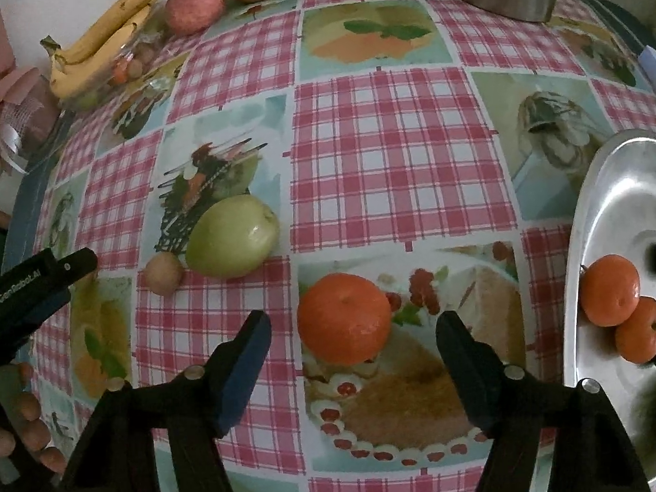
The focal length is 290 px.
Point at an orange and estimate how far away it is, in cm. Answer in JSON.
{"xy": [343, 312], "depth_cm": 10.6}
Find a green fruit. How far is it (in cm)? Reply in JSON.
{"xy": [236, 234], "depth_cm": 12.1}
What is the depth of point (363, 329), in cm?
10.5
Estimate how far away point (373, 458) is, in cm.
11.2
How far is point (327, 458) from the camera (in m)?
0.114
